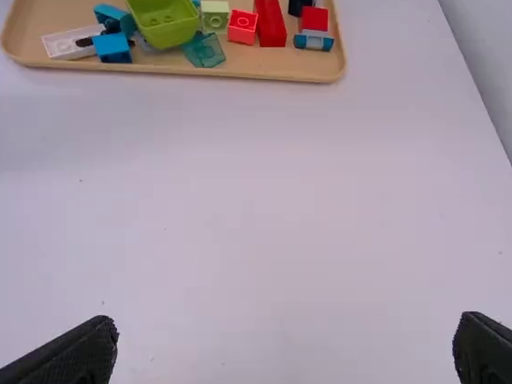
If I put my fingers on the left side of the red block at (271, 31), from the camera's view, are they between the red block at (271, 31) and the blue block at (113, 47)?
yes

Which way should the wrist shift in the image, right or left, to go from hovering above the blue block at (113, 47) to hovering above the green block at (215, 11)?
right

